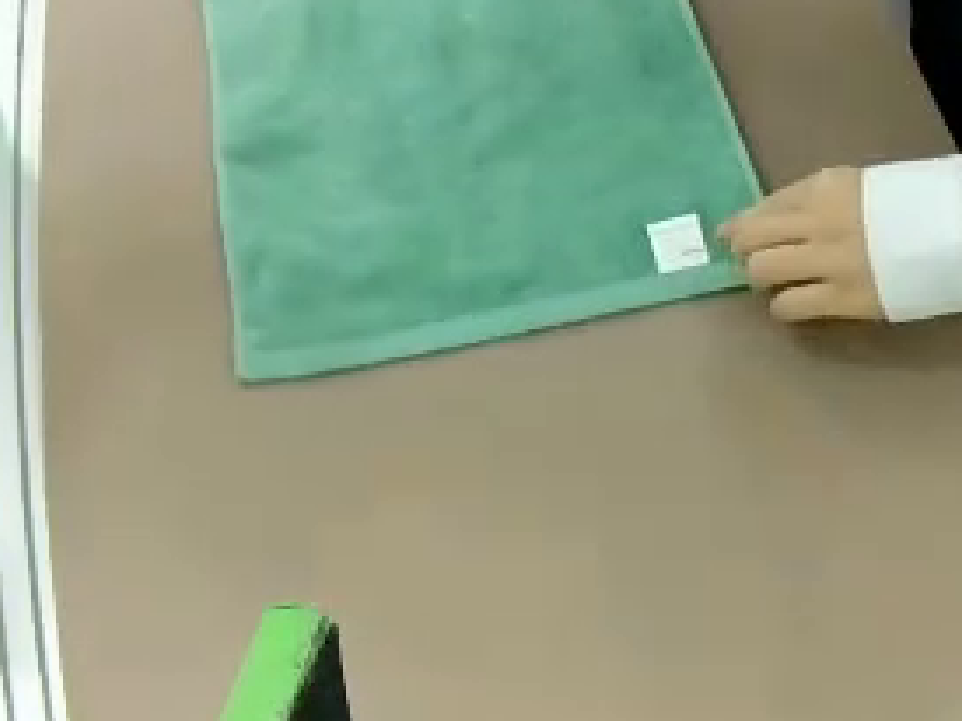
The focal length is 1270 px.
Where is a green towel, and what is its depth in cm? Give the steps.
Pixel: (481, 141)
Edge pixels: (219, 180), (716, 77)
Span in pixels = sqrt((716 - 219)**2 + (180 - 77)**2) = 508 px
True span ~ 33.3 cm
Distance from the camera = focal length * true span / span in pixels = 1270 * 33.3 / 508 = 83.2 cm
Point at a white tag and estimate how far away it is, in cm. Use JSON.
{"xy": [680, 246], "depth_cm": 76.8}
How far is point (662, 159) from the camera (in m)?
0.797
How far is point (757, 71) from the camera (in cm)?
83.5
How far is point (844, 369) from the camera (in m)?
0.733
